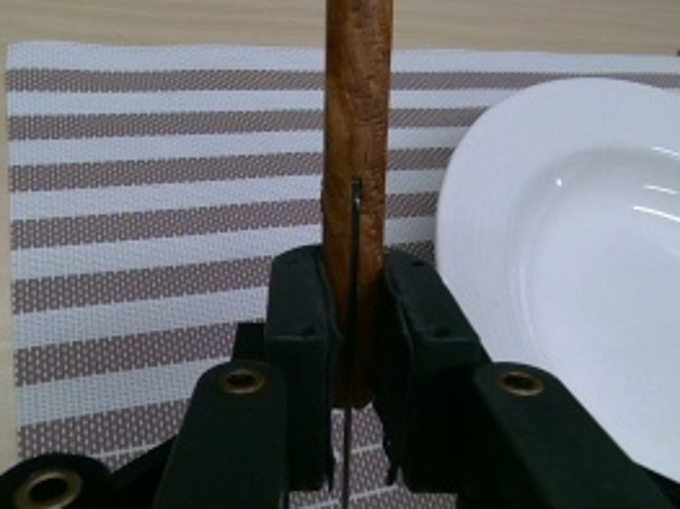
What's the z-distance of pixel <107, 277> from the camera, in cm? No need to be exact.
Estimated at 18 centimetres.

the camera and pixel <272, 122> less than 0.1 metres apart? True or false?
False

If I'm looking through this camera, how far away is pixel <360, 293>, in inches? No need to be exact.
About 4 inches from the camera.

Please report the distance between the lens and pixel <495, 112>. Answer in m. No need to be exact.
It's about 0.21 metres away.

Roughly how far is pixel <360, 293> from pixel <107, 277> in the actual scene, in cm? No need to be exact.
Approximately 11 centimetres.

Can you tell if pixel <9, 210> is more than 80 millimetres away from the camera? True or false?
True

